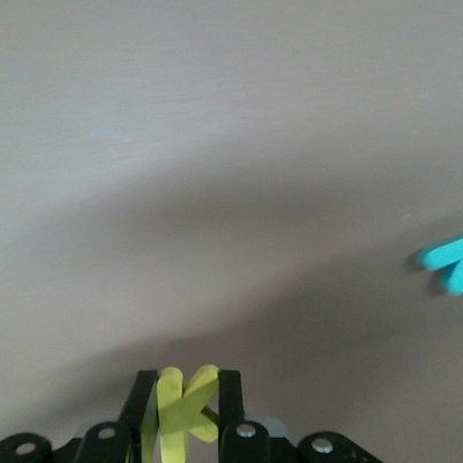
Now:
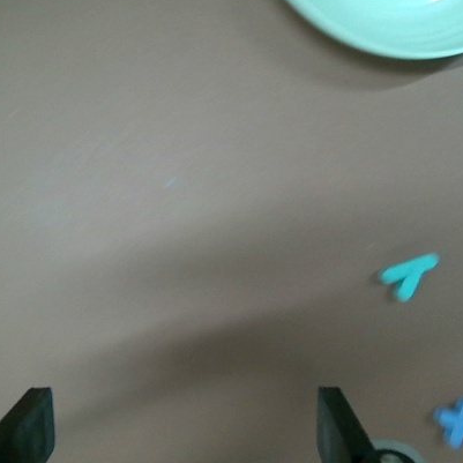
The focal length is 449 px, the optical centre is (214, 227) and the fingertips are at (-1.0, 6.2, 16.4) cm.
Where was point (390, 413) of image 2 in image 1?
[434, 448]
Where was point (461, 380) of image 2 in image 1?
out of view
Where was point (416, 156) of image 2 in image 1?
out of view
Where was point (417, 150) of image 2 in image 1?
out of view
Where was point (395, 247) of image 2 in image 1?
[445, 216]
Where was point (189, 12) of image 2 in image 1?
out of view
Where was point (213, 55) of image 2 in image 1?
out of view
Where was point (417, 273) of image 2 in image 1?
out of view
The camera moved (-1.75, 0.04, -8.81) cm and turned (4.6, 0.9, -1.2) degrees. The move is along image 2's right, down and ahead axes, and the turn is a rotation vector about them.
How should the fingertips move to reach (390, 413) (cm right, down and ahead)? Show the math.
Same point in image 1: (434, 448)
Lens distortion: small
Corrected for the turn = (434, 448) rotated by (-4.6, -0.9, 1.2) degrees = (430, 498)
Parallax in y = 498 - 413 = 85 px
Pixels from centre = 498 - 227 = 271 px
Depth = (focal length * move down - pixels from centre * move ahead) / parallax = (449 * 0.04 - 271 * (-8.81)) / 85 = (17.96 - (-2387.51)) / 85 = 2405.47 / 85 = 28.3 cm
Right of the camera: about 11.2 cm
Down from the camera: about 11.9 cm
Offset = (right, down, depth) - fingertips = (11.2, 11.9, 28.3) - (-1.0, 6.2, 16.4) = (12.2, 5.7, 11.9) cm
Would closing now pinch that exact spot? no
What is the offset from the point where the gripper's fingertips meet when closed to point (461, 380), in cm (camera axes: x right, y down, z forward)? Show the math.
Same point in image 1: out of view, so can't triangulate
Depth by eye: about 28.6 cm
Right of the camera: about 15.9 cm
Down from the camera: about 9.8 cm
Offset = (right, down, depth) - fingertips = (15.9, 9.8, 28.6) - (-1.0, 6.2, 16.4) = (16.9, 3.6, 12.2) cm
Would closing now pinch that exact spot? no
